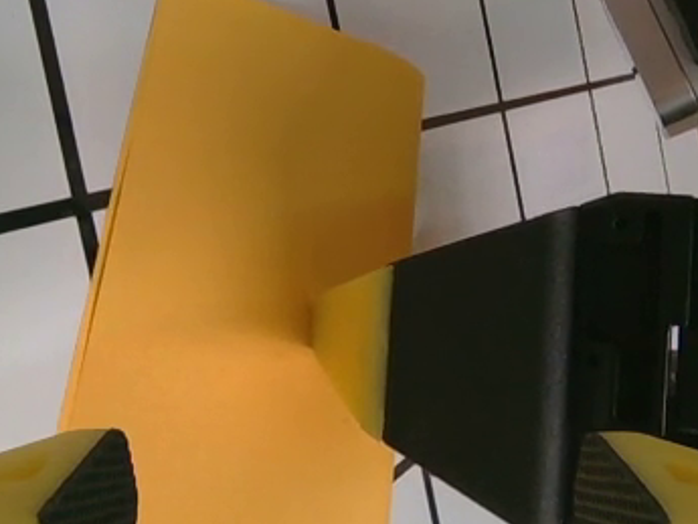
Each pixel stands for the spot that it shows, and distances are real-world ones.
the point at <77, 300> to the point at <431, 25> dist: 0.17 metres
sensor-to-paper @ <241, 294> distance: 0.20 metres
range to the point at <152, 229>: 0.18 metres
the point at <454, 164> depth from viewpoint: 0.29 metres
